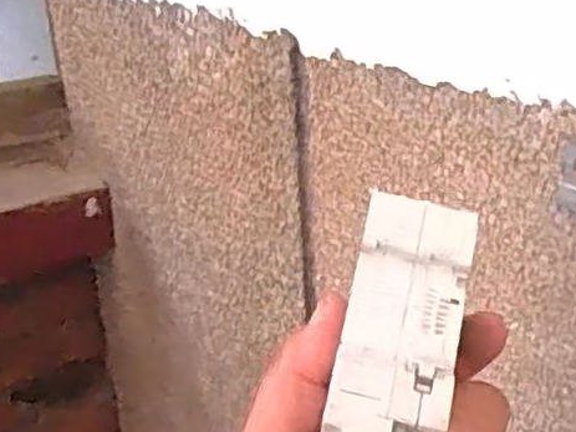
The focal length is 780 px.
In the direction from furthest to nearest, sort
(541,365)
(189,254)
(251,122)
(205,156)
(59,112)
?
(59,112) → (189,254) → (205,156) → (251,122) → (541,365)

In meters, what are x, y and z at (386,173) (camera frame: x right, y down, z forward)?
(0.058, -0.025, 0.452)

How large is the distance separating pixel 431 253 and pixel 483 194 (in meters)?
0.153

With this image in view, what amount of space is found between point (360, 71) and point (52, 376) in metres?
0.714

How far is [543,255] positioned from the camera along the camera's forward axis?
0.369m

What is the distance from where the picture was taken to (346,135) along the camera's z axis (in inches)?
18.72

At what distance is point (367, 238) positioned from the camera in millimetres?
250

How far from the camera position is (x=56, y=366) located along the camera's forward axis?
99.9 cm

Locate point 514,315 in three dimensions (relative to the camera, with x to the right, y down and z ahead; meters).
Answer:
(0.117, 0.051, 0.396)

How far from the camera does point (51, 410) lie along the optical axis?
3.341 ft

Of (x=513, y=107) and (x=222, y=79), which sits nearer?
(x=513, y=107)

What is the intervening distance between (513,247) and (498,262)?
0.015m

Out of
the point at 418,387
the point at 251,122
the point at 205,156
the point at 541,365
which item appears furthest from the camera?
the point at 205,156

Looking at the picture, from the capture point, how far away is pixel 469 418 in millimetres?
250

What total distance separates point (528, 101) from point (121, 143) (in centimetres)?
51.9

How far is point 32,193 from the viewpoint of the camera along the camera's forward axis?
2.981ft

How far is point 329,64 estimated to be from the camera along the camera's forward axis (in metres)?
0.467

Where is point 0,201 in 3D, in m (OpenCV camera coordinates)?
(-0.328, -0.018, 0.901)

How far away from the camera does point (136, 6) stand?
2.190 feet

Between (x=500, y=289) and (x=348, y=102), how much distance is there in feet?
0.468

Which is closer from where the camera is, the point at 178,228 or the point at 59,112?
the point at 178,228

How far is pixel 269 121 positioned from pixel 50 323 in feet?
1.806

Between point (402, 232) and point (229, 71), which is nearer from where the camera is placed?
point (402, 232)
